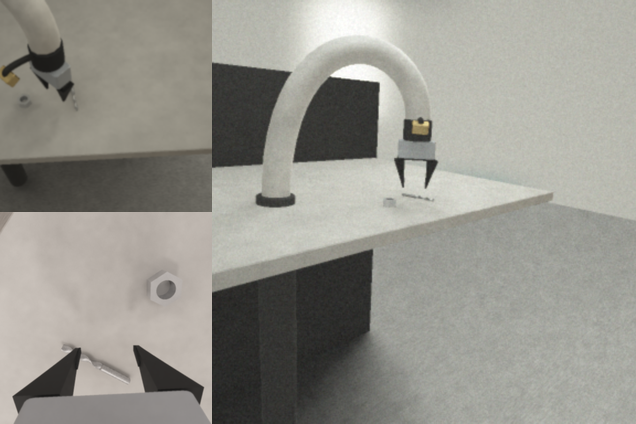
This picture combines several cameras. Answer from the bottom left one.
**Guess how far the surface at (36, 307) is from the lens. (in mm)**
196 millimeters.

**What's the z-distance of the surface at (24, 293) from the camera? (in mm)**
190 millimeters.

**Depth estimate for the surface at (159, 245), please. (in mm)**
172 millimeters.

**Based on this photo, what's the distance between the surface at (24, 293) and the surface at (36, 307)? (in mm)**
19 millimeters.

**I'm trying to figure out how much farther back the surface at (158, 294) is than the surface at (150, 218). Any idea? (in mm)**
29 millimeters.

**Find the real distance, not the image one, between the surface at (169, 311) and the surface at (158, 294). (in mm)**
26 millimeters.

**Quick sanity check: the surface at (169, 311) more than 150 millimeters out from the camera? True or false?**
True.

